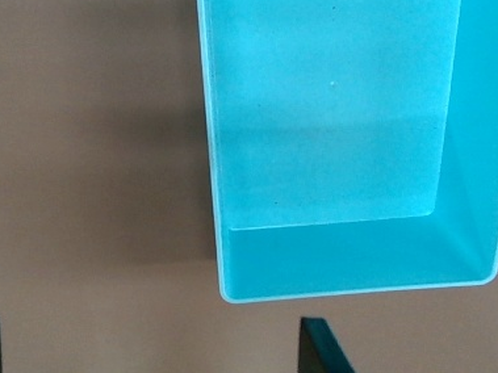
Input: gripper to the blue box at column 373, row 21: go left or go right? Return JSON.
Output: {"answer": "right"}
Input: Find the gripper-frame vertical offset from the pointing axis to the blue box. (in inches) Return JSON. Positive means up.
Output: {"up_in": 5.3}
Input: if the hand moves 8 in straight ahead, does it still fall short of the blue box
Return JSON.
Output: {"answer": true}
